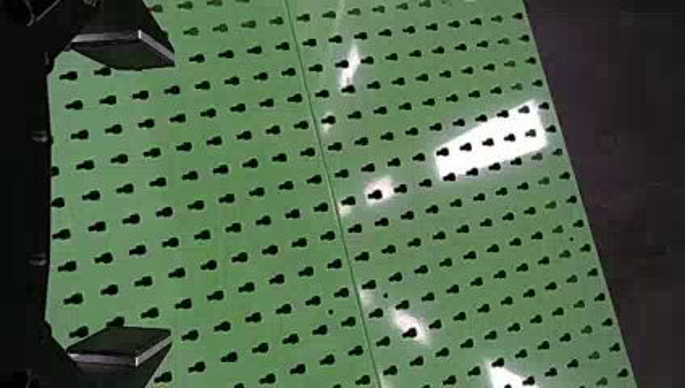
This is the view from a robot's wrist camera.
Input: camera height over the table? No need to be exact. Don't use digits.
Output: twenty-four inches
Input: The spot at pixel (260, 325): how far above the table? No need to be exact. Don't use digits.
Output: zero inches
